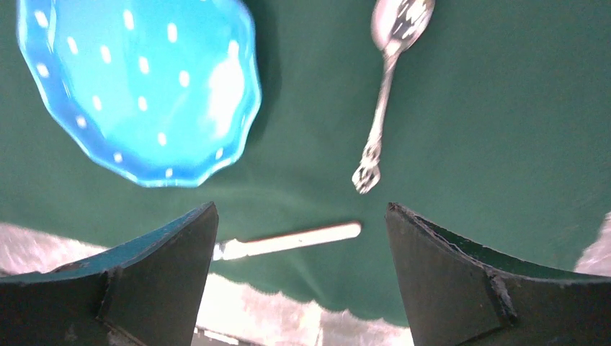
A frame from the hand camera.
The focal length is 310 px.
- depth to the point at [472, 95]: 22 centimeters
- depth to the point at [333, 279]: 32 centimeters
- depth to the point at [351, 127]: 25 centimeters
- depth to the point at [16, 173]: 33 centimeters
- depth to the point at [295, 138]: 26 centimeters
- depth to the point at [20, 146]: 32 centimeters
